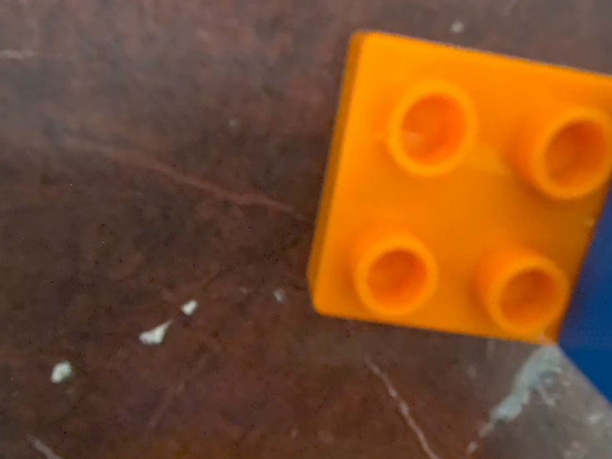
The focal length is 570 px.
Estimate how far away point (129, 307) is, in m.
0.081
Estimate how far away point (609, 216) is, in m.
0.066
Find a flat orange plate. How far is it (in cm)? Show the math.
Position in the image: (462, 192)
Edges: (448, 331), (500, 56)
Apparent span = √((500 - 448)² + (331 - 56)²) = 280 px
Real span ≈ 3.1 cm
Distance from the camera = focal length × real span / apparent span = 570 × 3.1 / 280 = 6.3 cm
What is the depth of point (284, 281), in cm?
8.0
